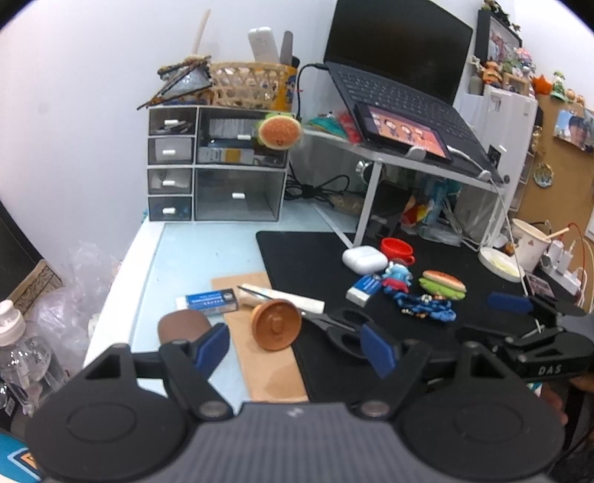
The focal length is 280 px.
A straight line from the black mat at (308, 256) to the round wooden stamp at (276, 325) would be 16 cm long.
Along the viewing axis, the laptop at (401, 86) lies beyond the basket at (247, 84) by 14 cm.
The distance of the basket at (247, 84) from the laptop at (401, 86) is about 34 cm.
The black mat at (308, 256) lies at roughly 37 cm from the camera.
